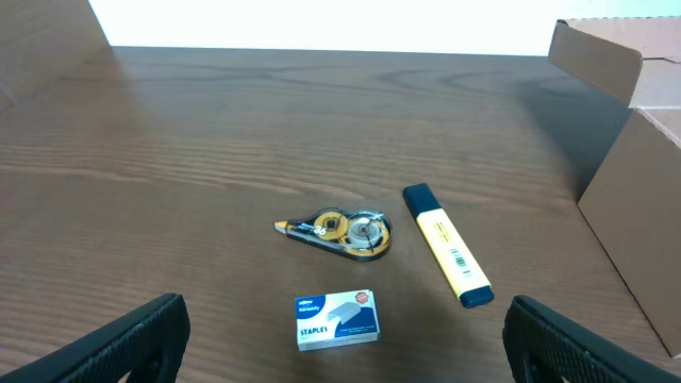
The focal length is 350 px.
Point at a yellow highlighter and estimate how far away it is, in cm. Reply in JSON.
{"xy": [462, 270], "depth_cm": 24.7}
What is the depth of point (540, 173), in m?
0.341
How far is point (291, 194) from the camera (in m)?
0.331
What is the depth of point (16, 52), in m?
0.473
